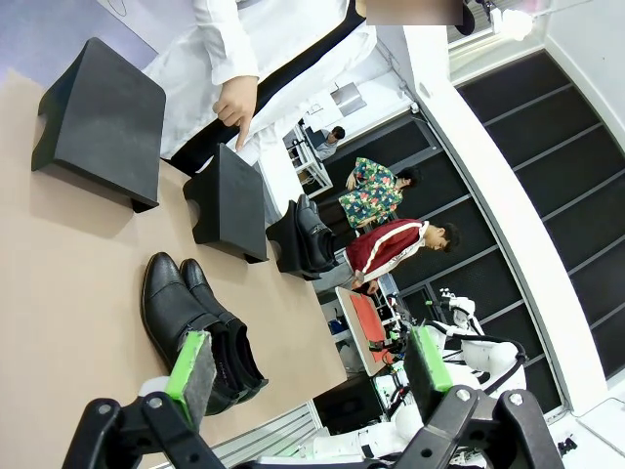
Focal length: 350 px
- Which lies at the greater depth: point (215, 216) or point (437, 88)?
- Point (437, 88) sits farther back.
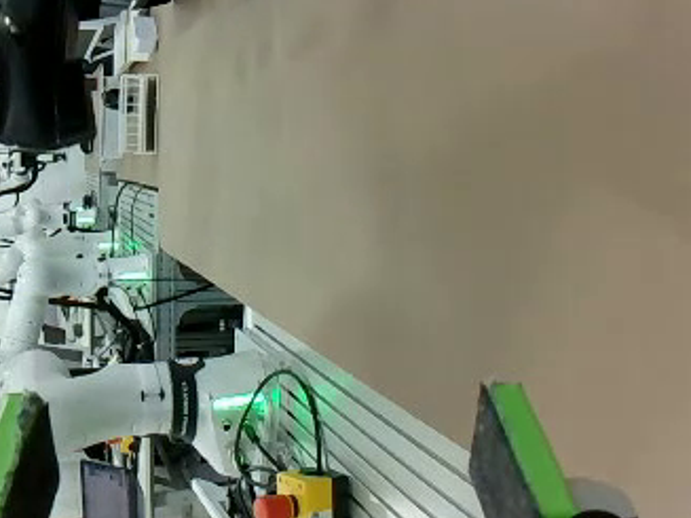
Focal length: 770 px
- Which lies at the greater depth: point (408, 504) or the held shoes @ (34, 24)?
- Point (408, 504) sits farther back.
